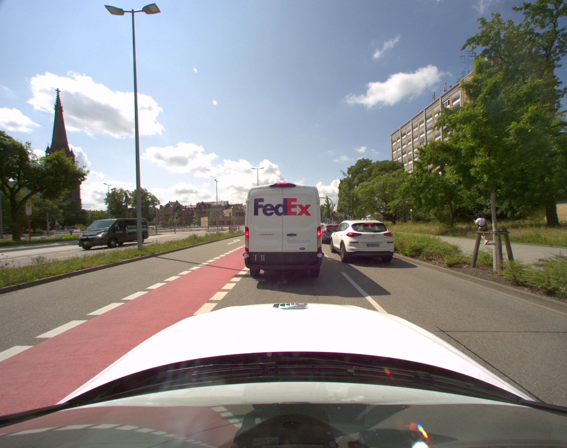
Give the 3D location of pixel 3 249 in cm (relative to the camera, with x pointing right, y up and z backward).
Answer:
(-2017, -189, -1509)

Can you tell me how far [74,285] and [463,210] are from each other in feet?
115

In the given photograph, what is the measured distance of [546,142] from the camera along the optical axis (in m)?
5.37

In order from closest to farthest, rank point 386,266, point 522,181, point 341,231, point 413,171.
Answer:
point 386,266 < point 341,231 < point 522,181 < point 413,171

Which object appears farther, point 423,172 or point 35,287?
point 423,172

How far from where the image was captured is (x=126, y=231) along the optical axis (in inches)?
665

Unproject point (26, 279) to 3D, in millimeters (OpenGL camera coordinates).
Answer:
(-6676, -1439, -5427)

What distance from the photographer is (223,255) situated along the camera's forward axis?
10313 millimetres

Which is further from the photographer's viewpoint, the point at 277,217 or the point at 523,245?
the point at 523,245

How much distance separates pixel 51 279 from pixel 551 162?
22712 millimetres

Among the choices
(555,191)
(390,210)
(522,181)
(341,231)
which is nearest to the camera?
(341,231)

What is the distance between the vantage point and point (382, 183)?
2981 cm

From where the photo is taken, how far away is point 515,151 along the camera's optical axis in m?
4.88

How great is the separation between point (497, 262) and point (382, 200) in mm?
28817

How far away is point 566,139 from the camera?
17.3 feet

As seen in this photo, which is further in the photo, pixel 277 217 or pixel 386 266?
pixel 386 266

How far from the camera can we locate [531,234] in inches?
420

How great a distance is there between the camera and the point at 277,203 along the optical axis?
539cm

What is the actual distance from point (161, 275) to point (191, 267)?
1.24m

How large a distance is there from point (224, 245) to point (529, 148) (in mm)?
14352

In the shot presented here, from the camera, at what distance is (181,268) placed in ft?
23.7

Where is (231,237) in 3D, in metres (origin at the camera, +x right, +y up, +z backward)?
(-5.90, -1.57, -22.32)

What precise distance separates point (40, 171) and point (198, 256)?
25340mm
